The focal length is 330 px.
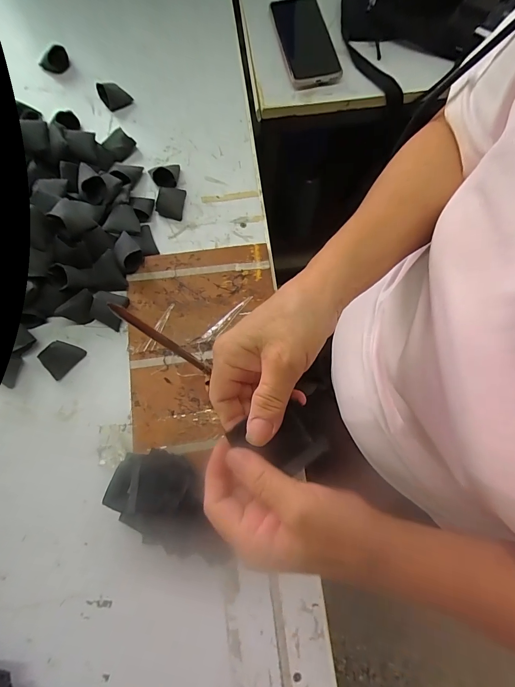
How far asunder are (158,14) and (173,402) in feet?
2.018

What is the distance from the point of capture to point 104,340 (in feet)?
1.298

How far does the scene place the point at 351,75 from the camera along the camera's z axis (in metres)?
0.465

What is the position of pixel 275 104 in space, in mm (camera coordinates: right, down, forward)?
(25, -338, 463)

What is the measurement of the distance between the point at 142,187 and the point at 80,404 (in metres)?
0.295

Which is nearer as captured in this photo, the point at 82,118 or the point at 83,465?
the point at 83,465

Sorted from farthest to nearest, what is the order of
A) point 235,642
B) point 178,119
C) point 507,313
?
point 178,119, point 235,642, point 507,313

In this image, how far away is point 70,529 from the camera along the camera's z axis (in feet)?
1.138

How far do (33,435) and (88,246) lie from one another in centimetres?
22.5

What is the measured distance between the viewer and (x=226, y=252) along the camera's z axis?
0.410 meters

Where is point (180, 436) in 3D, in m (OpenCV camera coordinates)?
(-0.084, 0.102, 0.358)

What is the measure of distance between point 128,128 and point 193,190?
5.59 inches

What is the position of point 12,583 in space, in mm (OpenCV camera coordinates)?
(-253, 248, 339)

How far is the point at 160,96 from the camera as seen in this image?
0.470m

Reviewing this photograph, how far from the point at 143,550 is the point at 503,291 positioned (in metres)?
0.383

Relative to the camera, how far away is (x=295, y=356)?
0.641 feet

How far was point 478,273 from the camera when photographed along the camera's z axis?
0.637 feet

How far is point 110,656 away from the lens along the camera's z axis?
0.322m

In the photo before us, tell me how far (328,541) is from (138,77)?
0.629 meters

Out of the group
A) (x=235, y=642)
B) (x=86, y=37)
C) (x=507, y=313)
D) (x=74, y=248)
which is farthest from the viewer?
(x=86, y=37)

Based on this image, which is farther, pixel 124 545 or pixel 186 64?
pixel 186 64

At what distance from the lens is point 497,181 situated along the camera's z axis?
0.183 meters

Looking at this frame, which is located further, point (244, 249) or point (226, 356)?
point (244, 249)
